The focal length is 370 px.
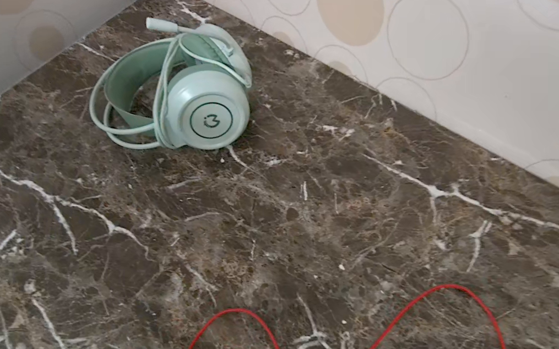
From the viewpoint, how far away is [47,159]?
526 mm

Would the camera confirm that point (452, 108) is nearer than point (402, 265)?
No

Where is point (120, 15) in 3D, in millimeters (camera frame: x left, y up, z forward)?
(274, 257, 690)

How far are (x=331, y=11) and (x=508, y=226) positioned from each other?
347 millimetres

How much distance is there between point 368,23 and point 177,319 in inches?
16.25

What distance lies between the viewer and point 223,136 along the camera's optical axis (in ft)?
1.60

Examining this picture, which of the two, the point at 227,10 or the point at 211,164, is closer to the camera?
the point at 211,164

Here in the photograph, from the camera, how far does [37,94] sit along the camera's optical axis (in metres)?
0.60

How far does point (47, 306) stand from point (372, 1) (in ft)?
1.66

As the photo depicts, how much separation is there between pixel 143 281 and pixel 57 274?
0.336 ft

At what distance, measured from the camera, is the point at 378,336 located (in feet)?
1.19

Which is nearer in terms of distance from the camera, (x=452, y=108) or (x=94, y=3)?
(x=452, y=108)

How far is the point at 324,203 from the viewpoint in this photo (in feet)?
1.48

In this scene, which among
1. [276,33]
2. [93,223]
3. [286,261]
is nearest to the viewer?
[286,261]

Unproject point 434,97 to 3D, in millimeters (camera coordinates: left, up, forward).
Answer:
(-209, 94, 494)

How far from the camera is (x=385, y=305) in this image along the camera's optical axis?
377 mm

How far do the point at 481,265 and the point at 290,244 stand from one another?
0.700ft

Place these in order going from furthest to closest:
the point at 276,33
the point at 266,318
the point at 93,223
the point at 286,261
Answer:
the point at 276,33 → the point at 93,223 → the point at 286,261 → the point at 266,318

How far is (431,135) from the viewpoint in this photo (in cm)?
49.2

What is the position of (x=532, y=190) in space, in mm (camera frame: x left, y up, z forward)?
(-309, -20, 434)

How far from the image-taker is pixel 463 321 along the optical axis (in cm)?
36.2

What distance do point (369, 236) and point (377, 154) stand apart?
0.372ft

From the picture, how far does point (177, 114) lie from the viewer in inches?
17.52
